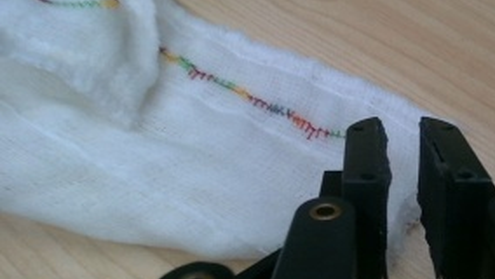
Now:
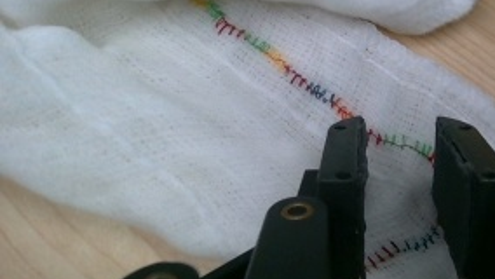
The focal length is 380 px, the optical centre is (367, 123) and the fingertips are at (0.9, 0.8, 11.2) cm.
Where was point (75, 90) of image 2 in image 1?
[95, 150]
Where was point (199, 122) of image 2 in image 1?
[195, 156]
